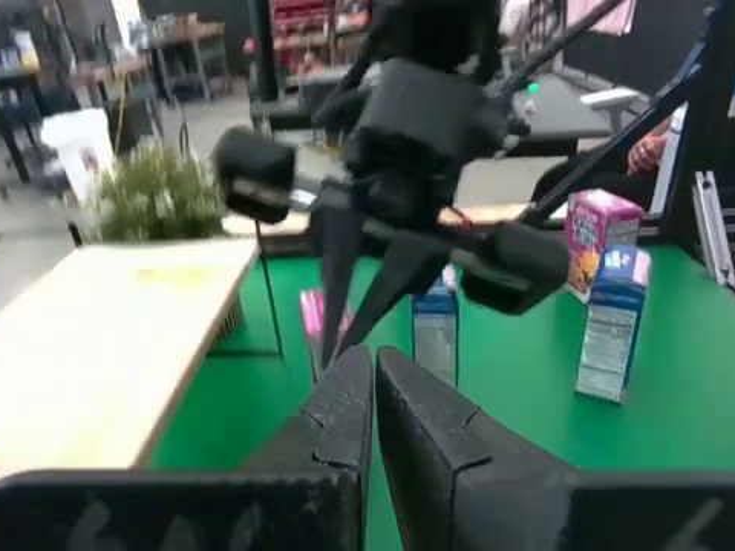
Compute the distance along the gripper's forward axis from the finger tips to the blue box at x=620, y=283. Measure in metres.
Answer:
0.281 metres
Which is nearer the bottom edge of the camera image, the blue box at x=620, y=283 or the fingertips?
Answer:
The fingertips
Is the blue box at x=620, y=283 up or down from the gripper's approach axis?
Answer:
Down
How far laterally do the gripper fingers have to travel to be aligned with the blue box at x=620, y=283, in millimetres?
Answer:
Right 228 millimetres
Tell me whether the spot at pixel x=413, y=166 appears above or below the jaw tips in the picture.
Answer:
Above
